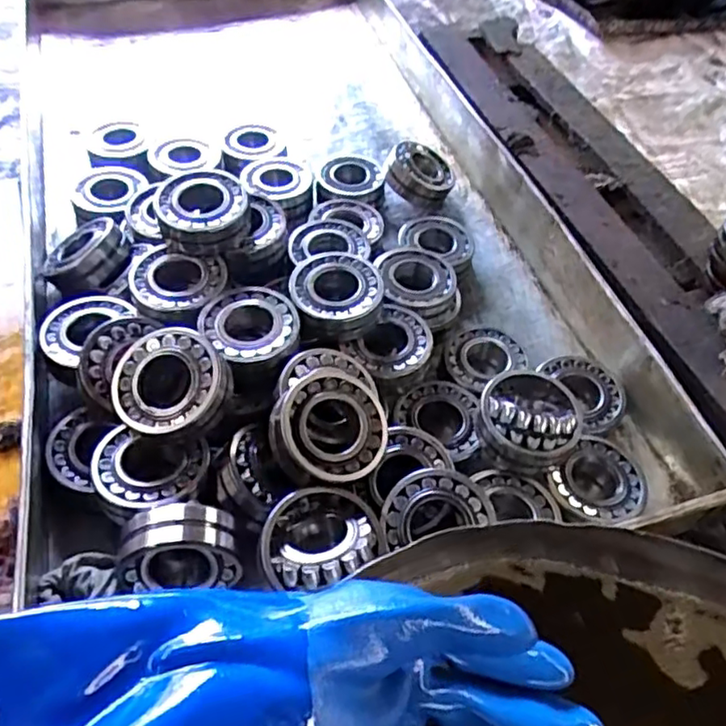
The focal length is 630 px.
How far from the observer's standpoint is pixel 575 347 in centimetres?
82.6

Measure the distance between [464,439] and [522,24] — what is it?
117.3 centimetres

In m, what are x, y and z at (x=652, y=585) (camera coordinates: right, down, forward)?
(0.227, 0.174, 0.492)

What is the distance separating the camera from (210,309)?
717mm

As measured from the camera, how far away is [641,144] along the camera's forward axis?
49.96 inches

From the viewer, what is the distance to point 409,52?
1.132 metres

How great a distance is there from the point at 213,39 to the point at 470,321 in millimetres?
1096

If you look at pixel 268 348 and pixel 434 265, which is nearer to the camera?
pixel 268 348

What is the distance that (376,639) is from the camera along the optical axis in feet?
0.775

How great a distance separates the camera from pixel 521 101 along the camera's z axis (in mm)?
1174

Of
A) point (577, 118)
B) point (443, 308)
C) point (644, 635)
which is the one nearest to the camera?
point (644, 635)

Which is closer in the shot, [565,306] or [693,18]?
[565,306]

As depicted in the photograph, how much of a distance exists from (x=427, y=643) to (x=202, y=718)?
0.281ft

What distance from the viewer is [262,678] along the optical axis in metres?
0.221

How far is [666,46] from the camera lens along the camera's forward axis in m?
1.408

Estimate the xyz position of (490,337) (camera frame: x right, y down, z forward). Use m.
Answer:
(0.163, -0.032, 0.798)

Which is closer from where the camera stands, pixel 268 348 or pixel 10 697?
pixel 10 697

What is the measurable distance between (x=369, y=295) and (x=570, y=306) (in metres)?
0.303

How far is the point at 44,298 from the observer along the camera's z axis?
88.0cm

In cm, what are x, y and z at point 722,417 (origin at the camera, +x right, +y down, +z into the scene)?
(46.3, 7.0, 80.3)

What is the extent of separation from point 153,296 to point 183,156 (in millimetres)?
420

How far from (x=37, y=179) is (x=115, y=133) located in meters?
0.168

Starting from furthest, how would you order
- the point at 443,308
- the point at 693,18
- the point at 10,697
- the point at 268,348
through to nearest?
the point at 693,18, the point at 443,308, the point at 268,348, the point at 10,697
